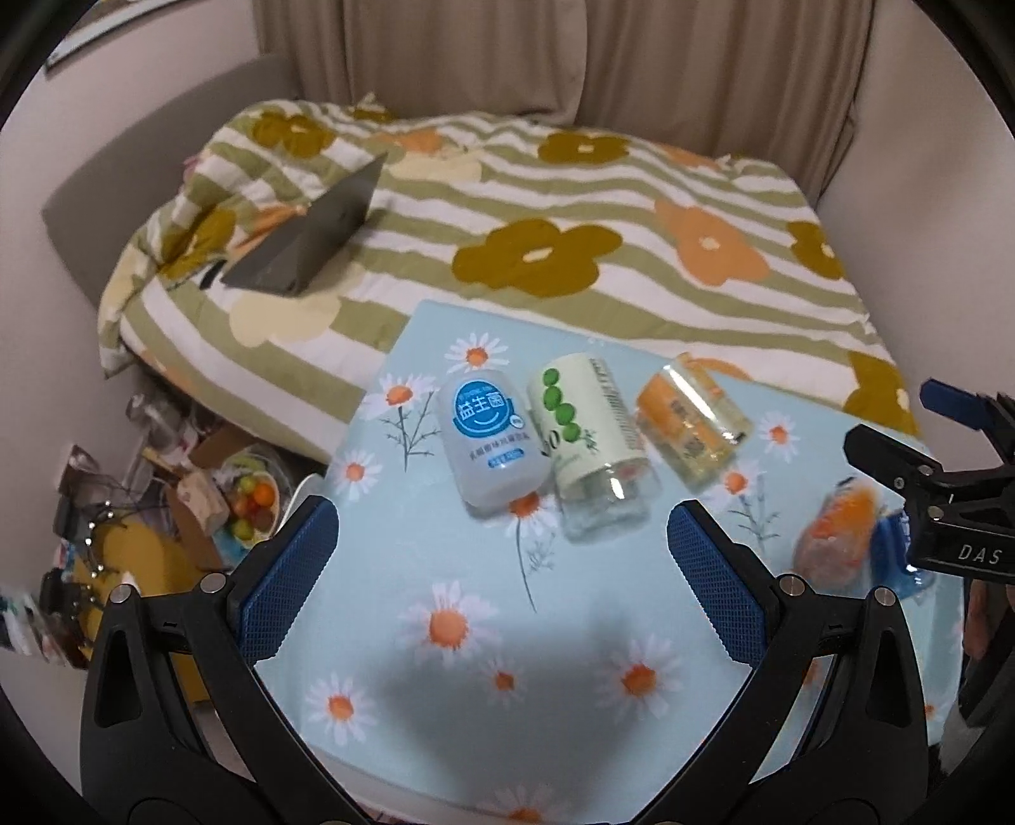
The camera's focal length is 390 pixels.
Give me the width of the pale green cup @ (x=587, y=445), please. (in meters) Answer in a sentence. To fit around the pale green cup @ (x=587, y=445), the fingers should spread 0.057 meters.
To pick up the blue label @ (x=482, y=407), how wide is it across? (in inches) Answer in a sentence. The real-world width of the blue label @ (x=482, y=407) is close to 1.5 inches.
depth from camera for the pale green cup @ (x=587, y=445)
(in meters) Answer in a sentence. The pale green cup @ (x=587, y=445) has a depth from the camera of 0.228 meters.
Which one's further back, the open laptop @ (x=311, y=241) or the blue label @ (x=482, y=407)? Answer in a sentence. Ranking the open laptop @ (x=311, y=241) and the blue label @ (x=482, y=407) by depth, the farther comes out as the open laptop.
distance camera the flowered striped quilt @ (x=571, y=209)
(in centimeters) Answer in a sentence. Along the camera's viewing axis, the flowered striped quilt @ (x=571, y=209) is 76.2 centimeters out.
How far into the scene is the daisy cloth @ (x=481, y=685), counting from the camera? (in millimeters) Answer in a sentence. From where the picture was taken, the daisy cloth @ (x=481, y=685) is about 196 millimeters away.
